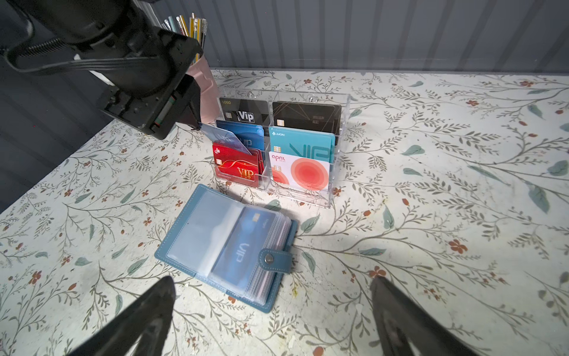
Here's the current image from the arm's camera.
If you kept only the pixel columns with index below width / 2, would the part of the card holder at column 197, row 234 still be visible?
yes
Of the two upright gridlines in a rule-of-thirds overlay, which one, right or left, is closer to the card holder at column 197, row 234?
left
